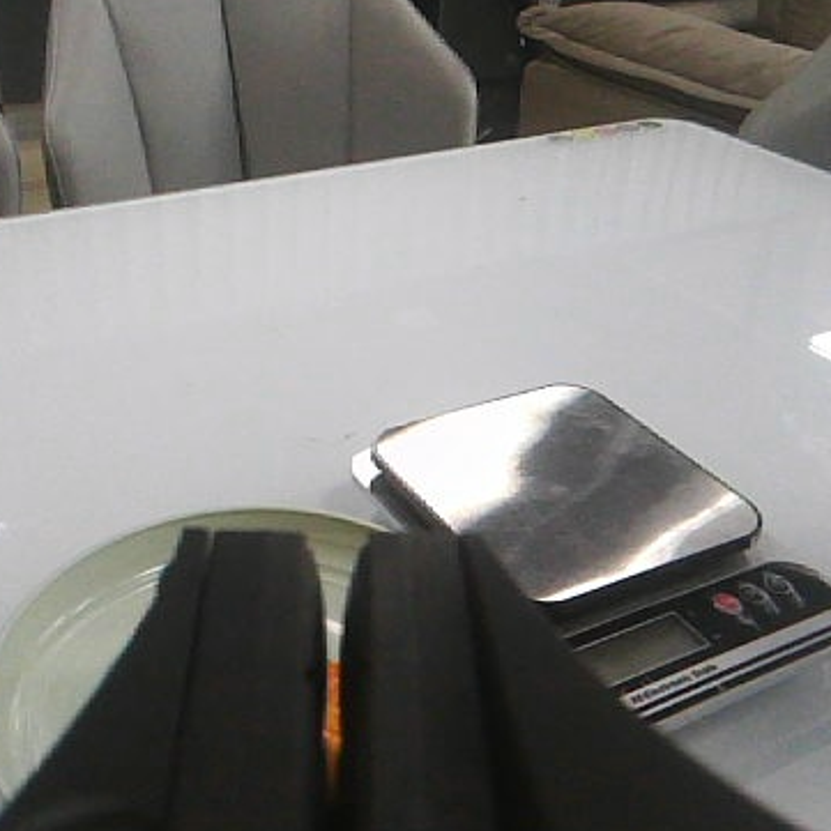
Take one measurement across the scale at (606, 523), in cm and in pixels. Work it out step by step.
Actual span ~ 19.6 cm
Edges: (452, 411), (778, 677)
Span in the image = sqrt((778 - 452)**2 + (677 - 411)**2) = 421 px
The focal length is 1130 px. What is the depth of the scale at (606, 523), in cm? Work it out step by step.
Distance = focal length * actual span / span in the image = 1130 * 19.6 / 421 = 52.6 cm
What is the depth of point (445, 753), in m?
0.08
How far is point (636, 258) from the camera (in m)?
0.84
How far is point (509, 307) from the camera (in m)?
0.77
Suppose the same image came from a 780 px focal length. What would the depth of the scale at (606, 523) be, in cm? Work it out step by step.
Distance = focal length * actual span / span in the image = 780 * 19.6 / 421 = 36.3 cm
